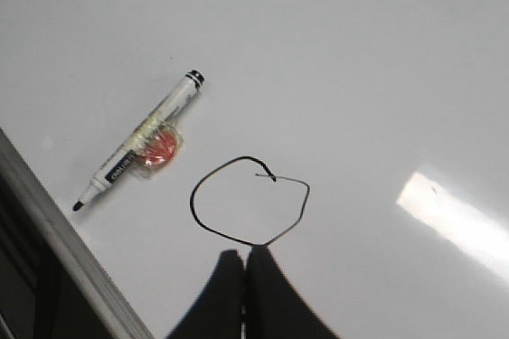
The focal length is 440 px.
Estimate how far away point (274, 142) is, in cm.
33.5
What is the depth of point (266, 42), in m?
0.38
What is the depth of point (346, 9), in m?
0.38
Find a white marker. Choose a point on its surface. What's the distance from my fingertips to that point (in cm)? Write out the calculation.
Where the fingertips would meet: pixel (250, 280), depth ~ 11.7 cm
White marker: pixel (186, 89), depth ~ 35.3 cm
Forward = object depth - fingertip depth = 35.3 - 11.7 = 23.6 cm
Right of the fingertips ~ -4.9 cm
Down from the fingertips ~ -8.9 cm
Straight-line distance = sqrt(forward**2 + right**2 + down**2) = sqrt(23.6**2 + (-4.9)**2 + (-8.9)**2) = 25.7 cm
